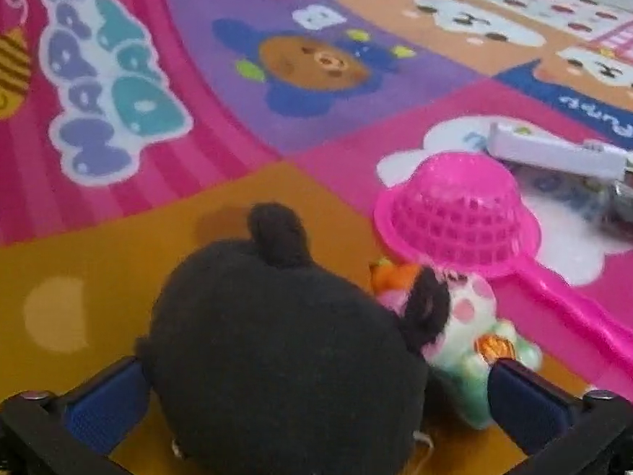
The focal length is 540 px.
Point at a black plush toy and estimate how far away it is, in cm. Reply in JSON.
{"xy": [286, 362], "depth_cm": 12.8}
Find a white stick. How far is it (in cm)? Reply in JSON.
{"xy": [553, 145], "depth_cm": 26.4}
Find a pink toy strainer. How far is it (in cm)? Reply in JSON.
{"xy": [459, 217], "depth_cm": 23.0}
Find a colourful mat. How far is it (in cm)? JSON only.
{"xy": [98, 58], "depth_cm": 27.6}
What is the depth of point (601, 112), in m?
0.366
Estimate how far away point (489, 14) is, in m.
0.527
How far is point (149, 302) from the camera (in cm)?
20.9
